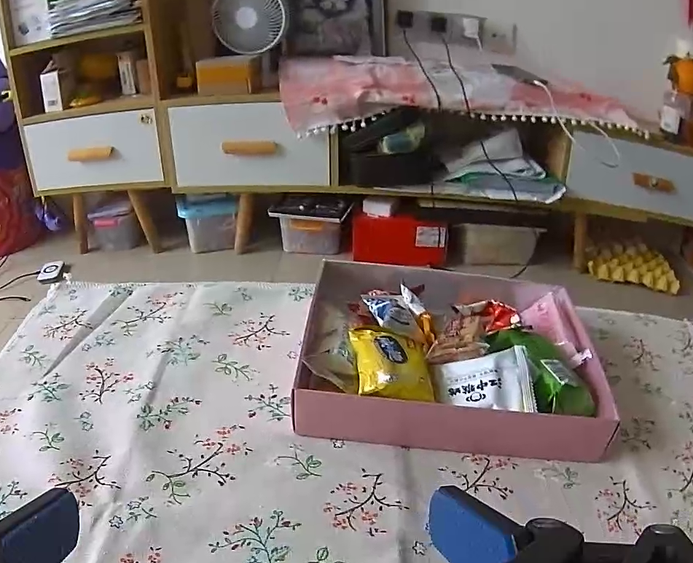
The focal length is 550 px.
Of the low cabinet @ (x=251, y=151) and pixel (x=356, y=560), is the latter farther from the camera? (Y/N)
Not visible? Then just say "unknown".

N

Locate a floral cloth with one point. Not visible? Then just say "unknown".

(x=171, y=424)

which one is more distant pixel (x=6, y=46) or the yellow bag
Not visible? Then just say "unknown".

Depth comparison of pixel (x=6, y=46) and the yellow bag: the farther is pixel (x=6, y=46).

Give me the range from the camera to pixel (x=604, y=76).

Pixel (x=604, y=76) is at a depth of 1.290 m.

